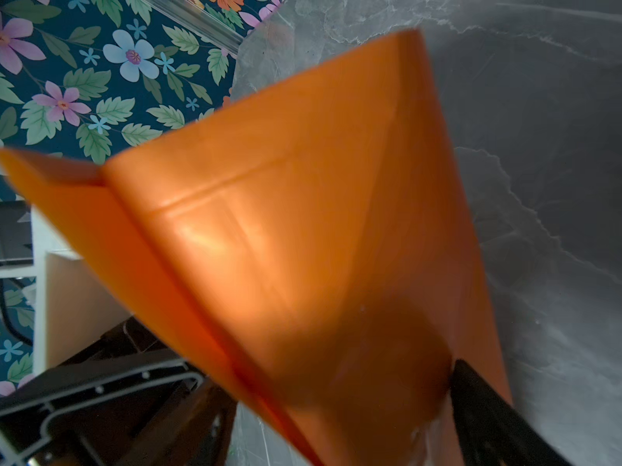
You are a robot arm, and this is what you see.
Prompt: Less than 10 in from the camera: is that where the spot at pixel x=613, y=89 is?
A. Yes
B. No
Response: A. Yes

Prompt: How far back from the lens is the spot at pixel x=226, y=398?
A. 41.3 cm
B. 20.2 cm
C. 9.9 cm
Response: C. 9.9 cm

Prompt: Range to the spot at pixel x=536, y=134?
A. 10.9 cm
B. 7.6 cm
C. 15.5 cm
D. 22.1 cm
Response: C. 15.5 cm

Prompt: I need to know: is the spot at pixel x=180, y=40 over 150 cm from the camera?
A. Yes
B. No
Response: B. No

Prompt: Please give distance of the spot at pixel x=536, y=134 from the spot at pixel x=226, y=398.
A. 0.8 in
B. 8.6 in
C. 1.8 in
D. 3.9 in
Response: B. 8.6 in

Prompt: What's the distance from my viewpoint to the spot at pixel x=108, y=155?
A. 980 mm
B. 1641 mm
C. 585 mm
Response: C. 585 mm

